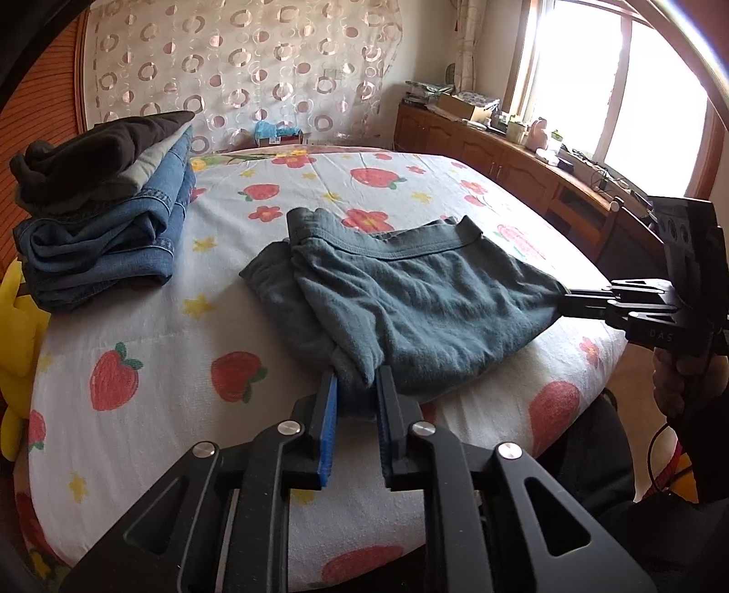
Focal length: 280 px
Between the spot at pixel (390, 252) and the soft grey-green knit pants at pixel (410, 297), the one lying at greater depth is the spot at pixel (390, 252).
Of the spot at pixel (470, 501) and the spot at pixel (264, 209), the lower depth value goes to the spot at pixel (470, 501).
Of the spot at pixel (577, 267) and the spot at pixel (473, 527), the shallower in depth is the spot at pixel (473, 527).
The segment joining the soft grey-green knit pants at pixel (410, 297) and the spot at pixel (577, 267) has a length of 322 mm.
